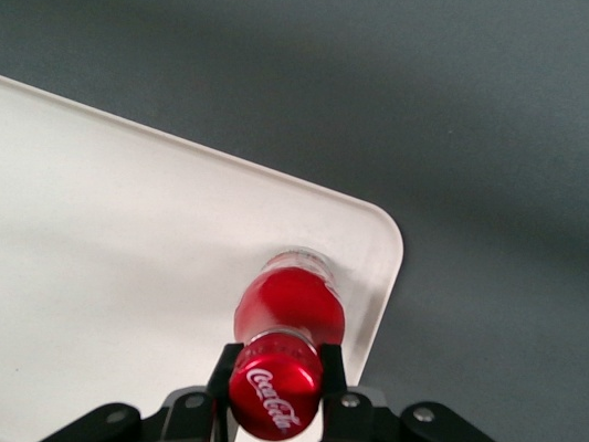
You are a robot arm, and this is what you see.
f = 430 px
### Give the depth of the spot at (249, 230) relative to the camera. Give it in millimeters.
309

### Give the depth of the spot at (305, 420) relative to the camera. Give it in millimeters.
119

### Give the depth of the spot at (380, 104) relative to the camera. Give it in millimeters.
304

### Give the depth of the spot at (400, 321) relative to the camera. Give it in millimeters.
307

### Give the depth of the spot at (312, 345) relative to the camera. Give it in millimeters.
129

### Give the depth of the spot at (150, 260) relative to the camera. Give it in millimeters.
312

